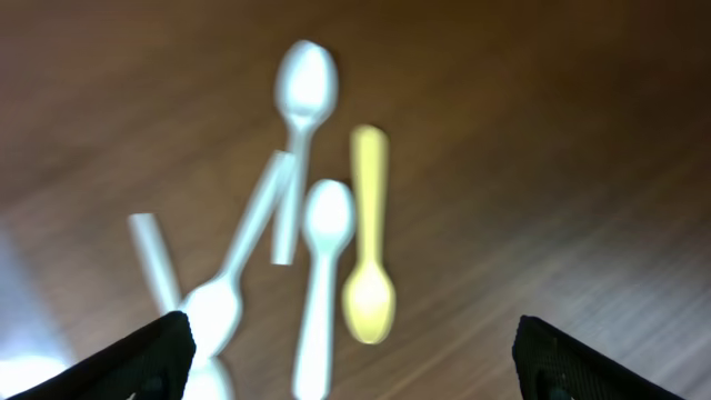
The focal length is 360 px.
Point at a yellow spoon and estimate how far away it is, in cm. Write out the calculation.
Pixel: (369, 290)
Opposite edges: (368, 126), (368, 342)
Span in the image = 342 − 126 = 216 px
Actual span ≈ 16.5 cm
Distance from the camera = focal length × actual span / span in the image = 360 × 16.5 / 216 = 27.5 cm
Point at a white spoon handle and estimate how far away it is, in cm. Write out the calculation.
Pixel: (309, 385)
Opposite edges: (301, 327), (332, 329)
Span in the image = √((332 − 301)² + (329 − 327)²) = 31 px
Actual span ≈ 2.3 cm
Distance from the camera = focal length × actual span / span in the image = 360 × 2.3 / 31 = 26.7 cm
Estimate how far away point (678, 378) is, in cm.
27.4
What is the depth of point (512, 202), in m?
0.284
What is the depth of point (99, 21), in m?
0.290
